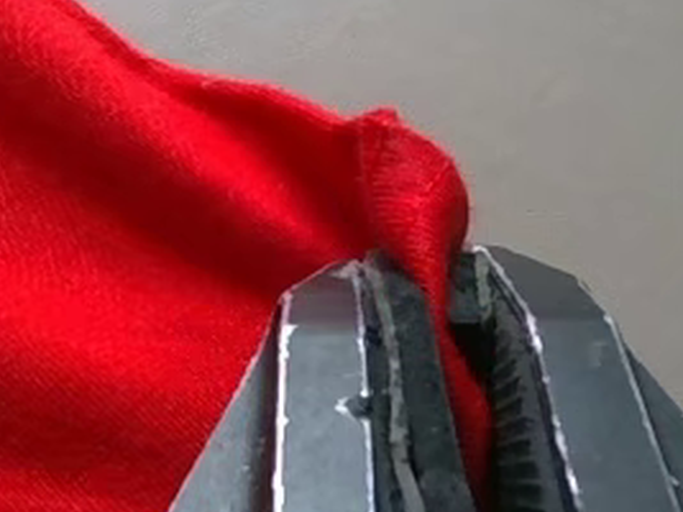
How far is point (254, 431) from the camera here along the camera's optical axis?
0.071 m

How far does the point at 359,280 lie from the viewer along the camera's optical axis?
8.6cm

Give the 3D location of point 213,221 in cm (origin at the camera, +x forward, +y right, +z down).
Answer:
(10.8, -1.4, -0.4)

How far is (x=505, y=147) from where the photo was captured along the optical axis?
0.135 m

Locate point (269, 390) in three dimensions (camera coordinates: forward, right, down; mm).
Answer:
(74, -5, 10)

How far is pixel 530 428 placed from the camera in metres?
0.071

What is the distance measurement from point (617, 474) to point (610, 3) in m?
0.103

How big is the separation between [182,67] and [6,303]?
0.043 metres

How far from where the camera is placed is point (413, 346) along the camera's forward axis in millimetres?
79

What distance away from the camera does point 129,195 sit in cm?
11.0

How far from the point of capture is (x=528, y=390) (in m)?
0.074

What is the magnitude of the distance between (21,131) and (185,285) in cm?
2.6

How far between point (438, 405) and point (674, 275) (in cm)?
7.0

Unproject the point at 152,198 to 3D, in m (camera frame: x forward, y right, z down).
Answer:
(0.109, -0.021, -0.006)

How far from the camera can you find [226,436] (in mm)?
71

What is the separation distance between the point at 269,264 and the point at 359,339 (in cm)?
3.1

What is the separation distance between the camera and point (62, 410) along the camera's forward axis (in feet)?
0.318

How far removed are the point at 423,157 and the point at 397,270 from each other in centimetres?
2.3
